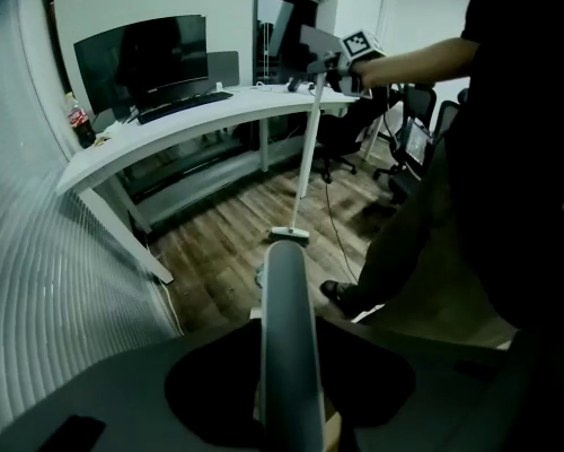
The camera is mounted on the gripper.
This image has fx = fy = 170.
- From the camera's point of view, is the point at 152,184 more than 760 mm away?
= yes
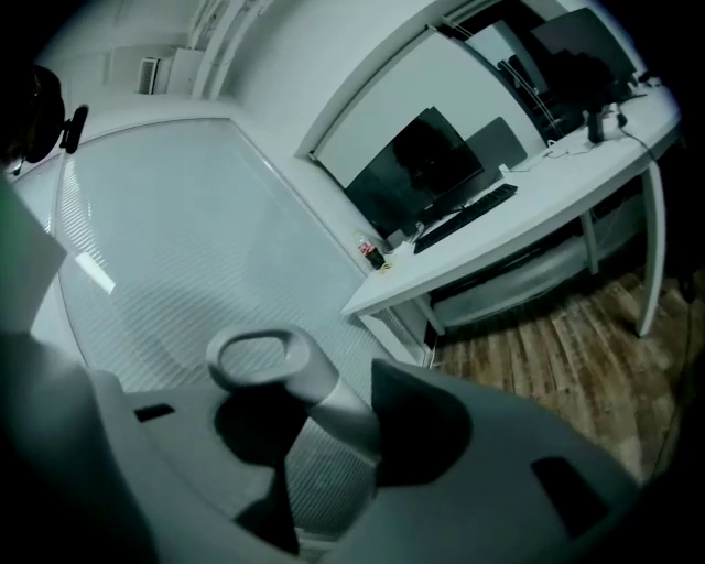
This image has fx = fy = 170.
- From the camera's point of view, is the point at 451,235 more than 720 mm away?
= no
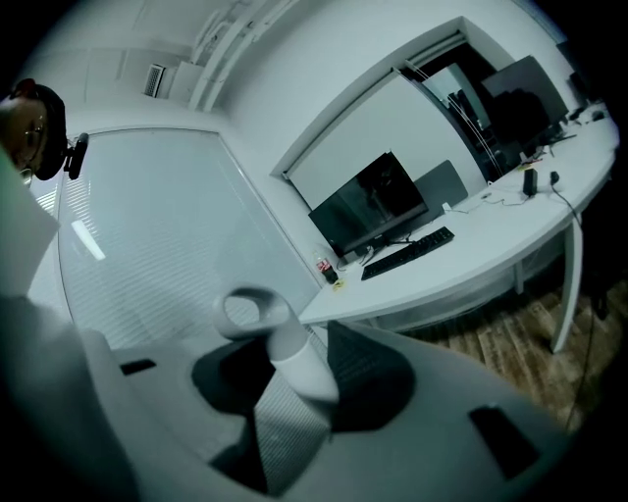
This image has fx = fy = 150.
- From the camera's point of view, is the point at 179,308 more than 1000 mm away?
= no
